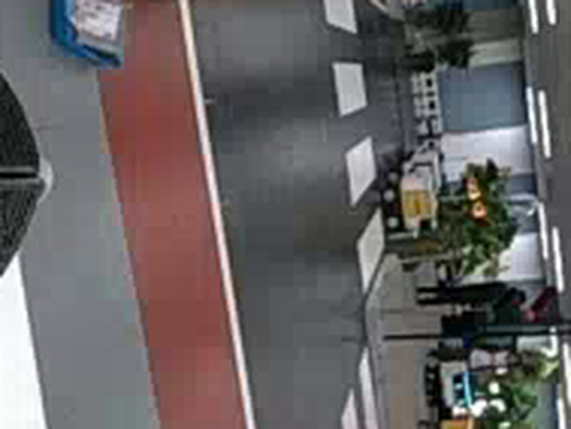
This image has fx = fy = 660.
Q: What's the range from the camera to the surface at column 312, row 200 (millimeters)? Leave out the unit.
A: 5176
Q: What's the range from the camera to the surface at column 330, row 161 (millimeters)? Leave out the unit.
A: 5922
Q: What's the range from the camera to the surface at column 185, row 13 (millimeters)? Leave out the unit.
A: 3023
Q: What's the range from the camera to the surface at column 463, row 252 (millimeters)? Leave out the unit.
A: 8719
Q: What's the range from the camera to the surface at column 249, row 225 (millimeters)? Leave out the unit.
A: 3621
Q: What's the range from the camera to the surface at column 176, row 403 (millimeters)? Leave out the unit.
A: 2588
